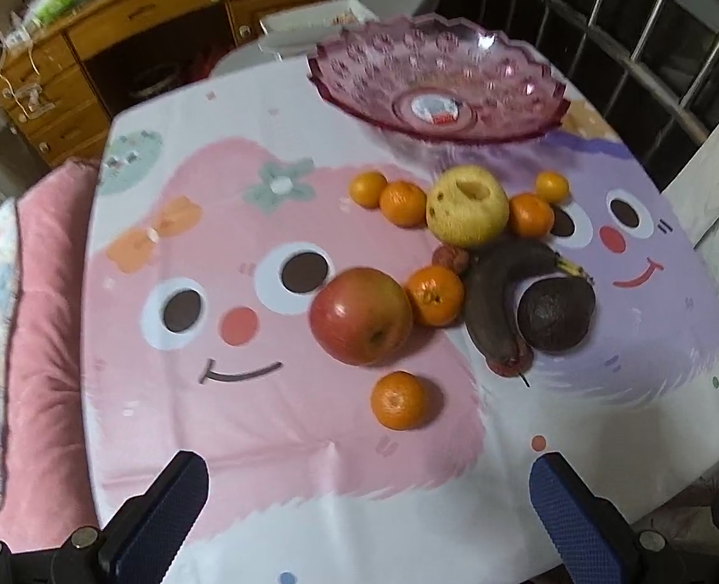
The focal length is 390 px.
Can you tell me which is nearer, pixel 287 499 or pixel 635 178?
pixel 287 499

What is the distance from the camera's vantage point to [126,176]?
0.396m

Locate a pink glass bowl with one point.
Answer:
(440,82)

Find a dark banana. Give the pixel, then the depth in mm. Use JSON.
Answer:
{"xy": [500, 291], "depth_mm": 272}

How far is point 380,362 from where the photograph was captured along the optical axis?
0.287m

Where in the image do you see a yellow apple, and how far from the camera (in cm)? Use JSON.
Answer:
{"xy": [466, 207], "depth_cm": 28.1}

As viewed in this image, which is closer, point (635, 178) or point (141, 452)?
point (141, 452)

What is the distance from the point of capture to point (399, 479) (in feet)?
0.815

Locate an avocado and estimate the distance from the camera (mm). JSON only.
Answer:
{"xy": [555, 313], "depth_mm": 253}

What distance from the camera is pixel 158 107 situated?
0.456 metres

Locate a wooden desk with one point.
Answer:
(112, 38)

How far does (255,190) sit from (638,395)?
40.2 centimetres

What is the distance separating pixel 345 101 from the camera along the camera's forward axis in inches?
13.77

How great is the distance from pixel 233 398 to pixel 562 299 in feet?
0.841

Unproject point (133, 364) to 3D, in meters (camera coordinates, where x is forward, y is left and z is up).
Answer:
(0.292, 0.195, -0.056)

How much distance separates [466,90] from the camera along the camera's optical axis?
43.0 centimetres

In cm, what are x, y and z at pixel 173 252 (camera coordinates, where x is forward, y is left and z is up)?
(34.0, 17.6, 4.2)

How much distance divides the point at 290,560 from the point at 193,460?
19.2 centimetres

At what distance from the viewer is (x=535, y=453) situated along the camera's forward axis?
25.1cm

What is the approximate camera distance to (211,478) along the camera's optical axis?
0.250 m

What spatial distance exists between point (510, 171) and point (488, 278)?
6.46 inches

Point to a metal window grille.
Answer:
[652, 12]

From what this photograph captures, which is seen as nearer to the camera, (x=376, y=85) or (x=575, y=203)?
(x=575, y=203)
